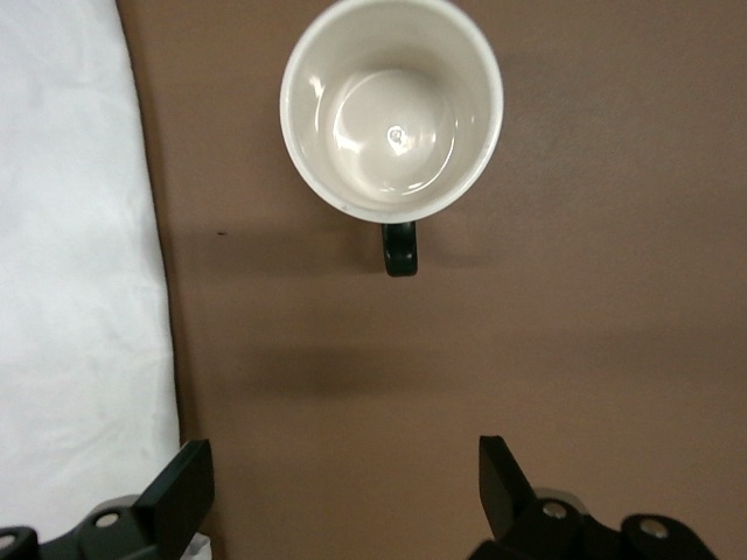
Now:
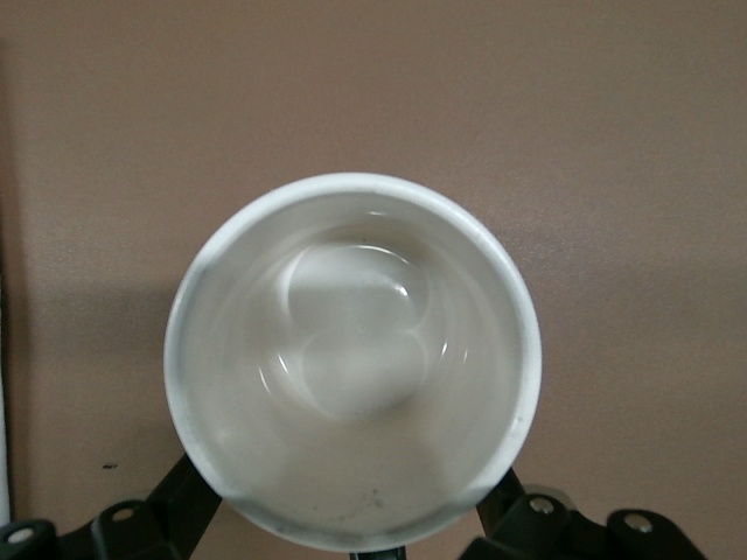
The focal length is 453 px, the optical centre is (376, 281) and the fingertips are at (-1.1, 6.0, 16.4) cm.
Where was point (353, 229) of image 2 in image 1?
[391, 55]
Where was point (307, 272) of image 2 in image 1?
[357, 90]
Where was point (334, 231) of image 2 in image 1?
[378, 56]
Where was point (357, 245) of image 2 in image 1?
[394, 70]
